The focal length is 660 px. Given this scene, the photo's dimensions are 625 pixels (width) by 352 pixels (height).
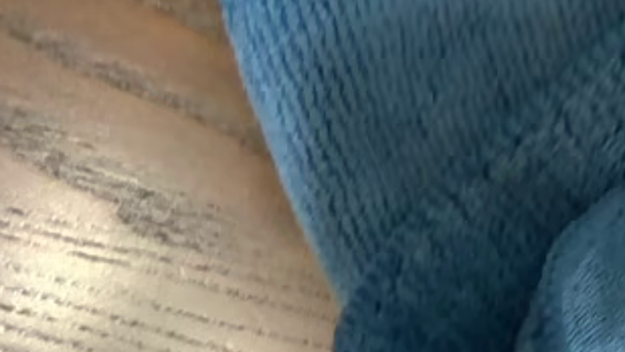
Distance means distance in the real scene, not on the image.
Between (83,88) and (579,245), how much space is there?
0.086 m

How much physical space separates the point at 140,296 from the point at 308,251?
0.103 feet

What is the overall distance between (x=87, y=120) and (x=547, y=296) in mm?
82

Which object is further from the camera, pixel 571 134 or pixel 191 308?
pixel 191 308

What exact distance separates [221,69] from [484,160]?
0.046 meters

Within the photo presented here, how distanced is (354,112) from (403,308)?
3.3cm

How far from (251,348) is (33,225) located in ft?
0.143

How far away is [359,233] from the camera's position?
11.2cm

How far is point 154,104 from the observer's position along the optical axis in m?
0.118

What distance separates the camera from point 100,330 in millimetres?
128

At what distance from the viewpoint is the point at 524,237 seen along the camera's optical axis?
0.106 meters

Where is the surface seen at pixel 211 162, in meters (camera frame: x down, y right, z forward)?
(-0.002, -0.017, 0.120)

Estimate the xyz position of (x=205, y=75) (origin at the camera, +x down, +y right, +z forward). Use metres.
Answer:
(-0.016, -0.017, 0.116)

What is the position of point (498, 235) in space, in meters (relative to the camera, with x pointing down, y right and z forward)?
(0.010, 0.031, 0.106)

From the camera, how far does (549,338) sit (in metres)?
0.103

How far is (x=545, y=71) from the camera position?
0.345ft

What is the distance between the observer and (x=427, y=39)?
10.6cm

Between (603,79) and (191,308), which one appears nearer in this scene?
(603,79)

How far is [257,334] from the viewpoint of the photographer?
12.7 centimetres

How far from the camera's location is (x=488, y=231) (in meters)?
0.106
